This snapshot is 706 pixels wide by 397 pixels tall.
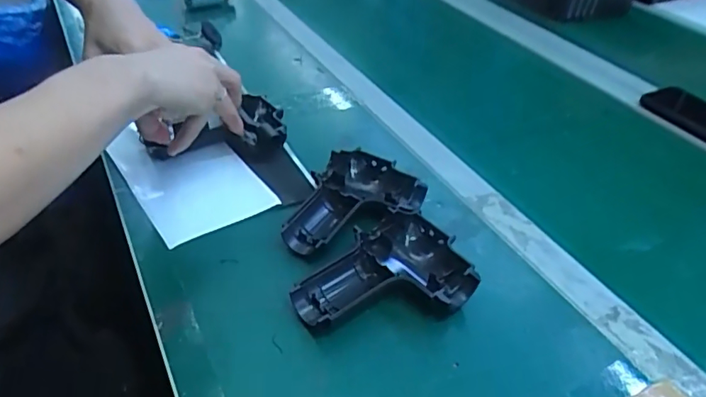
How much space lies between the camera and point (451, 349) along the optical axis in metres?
0.386

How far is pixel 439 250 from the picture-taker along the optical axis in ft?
1.483

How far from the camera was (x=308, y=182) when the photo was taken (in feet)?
1.694

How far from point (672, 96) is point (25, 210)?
751 mm

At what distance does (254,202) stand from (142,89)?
14.9 cm

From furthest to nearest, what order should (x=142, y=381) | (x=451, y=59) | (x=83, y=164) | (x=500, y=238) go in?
1. (x=451, y=59)
2. (x=142, y=381)
3. (x=500, y=238)
4. (x=83, y=164)

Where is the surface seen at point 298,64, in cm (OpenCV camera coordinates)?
(-7.9, -19.2, 76.0)

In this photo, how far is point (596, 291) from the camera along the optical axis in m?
0.439

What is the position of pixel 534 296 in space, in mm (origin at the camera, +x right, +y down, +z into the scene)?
(148, 80, 433)

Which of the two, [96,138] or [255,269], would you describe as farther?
[255,269]

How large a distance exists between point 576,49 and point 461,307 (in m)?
0.947

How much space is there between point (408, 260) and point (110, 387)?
0.337 metres

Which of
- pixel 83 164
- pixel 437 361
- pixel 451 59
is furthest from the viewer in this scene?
pixel 451 59

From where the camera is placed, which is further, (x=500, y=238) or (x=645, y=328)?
(x=500, y=238)

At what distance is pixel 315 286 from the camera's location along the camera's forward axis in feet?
1.312

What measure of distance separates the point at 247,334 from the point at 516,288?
221 millimetres

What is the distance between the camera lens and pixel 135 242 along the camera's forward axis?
452mm

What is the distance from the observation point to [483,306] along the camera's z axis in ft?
1.374

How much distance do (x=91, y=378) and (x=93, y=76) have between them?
330 mm

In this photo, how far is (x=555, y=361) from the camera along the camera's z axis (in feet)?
1.255

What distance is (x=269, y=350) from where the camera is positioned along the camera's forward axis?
372 millimetres

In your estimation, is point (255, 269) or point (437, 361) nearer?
point (437, 361)

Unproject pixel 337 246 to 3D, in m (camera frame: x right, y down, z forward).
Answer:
(-0.013, 0.040, 0.441)
